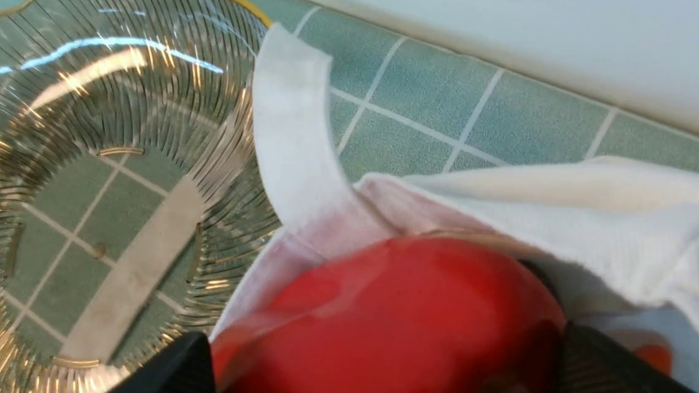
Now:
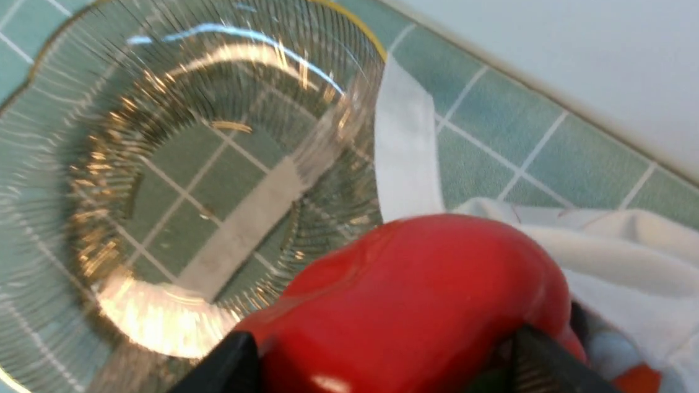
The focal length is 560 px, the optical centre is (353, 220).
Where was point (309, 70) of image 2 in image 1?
[201, 69]
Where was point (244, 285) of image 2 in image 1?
[146, 333]
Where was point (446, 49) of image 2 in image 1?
[354, 23]
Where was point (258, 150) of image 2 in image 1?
[153, 172]
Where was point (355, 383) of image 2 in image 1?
moved
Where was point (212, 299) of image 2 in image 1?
[109, 358]
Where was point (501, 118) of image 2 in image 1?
[428, 88]
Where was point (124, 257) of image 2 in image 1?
[5, 323]
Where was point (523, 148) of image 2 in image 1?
[458, 117]
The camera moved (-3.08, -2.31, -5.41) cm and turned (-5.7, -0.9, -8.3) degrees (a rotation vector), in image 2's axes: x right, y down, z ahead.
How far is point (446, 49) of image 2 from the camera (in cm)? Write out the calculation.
Same point in image 1: (354, 23)
Lens distortion: small
Corrected for the turn = (354, 23) rotated by (5.7, 0.9, 8.3) degrees = (397, -39)
Parallax in y = -39 - 49 = -88 px
Pixels from centre = -39 - 220 = -259 px
Depth = (focal length · move down - pixels from centre · move ahead) / parallax = (560 · (-2.31) - (-259) · (-5.41)) / (-88) = (-1293.6 - 1401.19) / (-88) = -2694.79 / (-88) = 30.6 cm
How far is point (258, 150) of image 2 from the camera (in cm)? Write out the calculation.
Same point in image 1: (153, 172)
Lens distortion: small
Corrected for the turn = (153, 172) rotated by (5.7, 0.9, 8.3) degrees = (173, 88)
Parallax in x = 173 - 258 = -85 px
Pixels from centre = 173 - 353 = -180 px
Depth = (focal length · move right - pixels from centre · move ahead) / parallax = (560 · (-3.08) - (-180) · (-5.41)) / (-85) = (-1724.8 - 973.8) / (-85) = -2698.6 / (-85) = 31.7 cm
